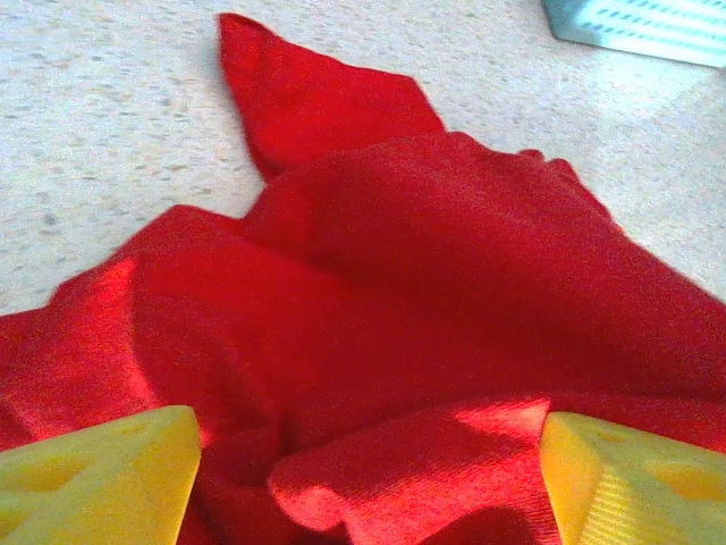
how far to the t-shirt located at 431,284 from gripper tips in each direction Answer: Looks like 19 mm right, 6 mm up and 56 mm forward.
